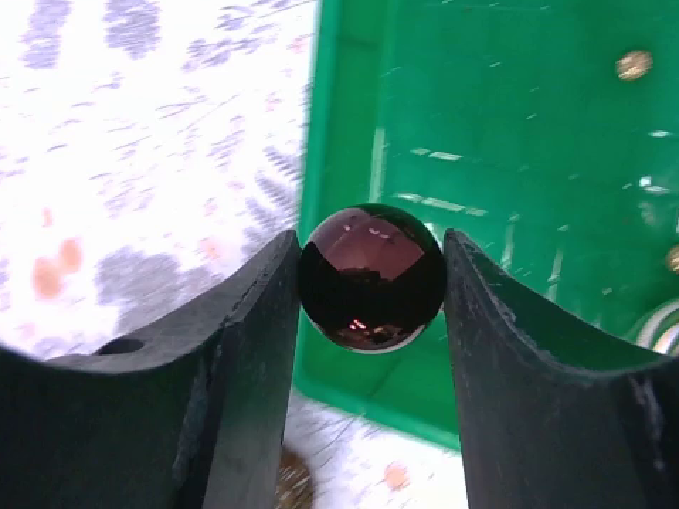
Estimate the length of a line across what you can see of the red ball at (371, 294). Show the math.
Actual span ≈ 3.6 cm
Edges: (371, 204), (371, 352)
Span in the image = 352 − 204 = 148 px
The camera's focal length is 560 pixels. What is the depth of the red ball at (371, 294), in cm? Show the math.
Depth = focal length × actual span ÷ span in the image = 560 × 3.6 ÷ 148 = 13.6 cm
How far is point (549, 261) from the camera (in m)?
0.290
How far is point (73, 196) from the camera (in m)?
0.432
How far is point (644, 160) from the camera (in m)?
0.267
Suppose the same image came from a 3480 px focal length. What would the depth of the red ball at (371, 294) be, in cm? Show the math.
Depth = focal length × actual span ÷ span in the image = 3480 × 3.6 ÷ 148 = 84.6 cm
